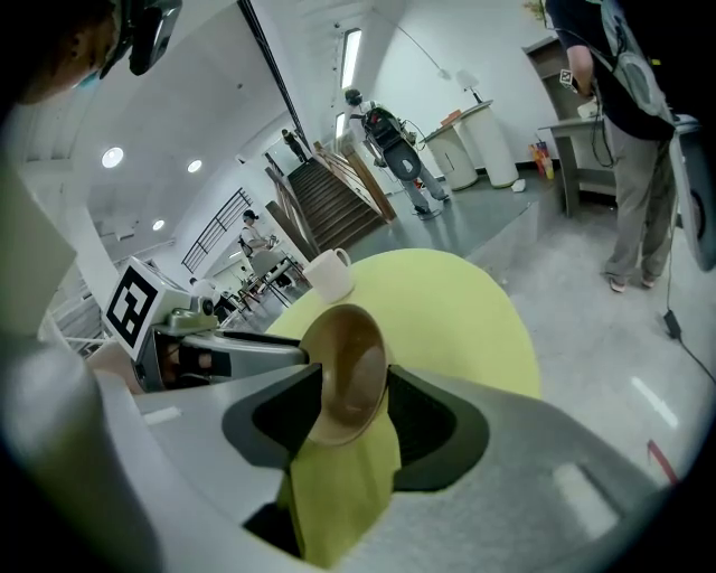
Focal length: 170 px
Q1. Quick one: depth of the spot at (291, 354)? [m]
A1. 0.13 m

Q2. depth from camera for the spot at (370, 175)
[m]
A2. 2.11 m

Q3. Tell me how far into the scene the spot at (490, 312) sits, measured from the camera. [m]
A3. 0.14 m

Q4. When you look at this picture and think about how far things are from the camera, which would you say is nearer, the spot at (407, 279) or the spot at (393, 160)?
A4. the spot at (407, 279)

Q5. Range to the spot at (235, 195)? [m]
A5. 4.88 m

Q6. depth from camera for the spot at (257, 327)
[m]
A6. 2.30 m

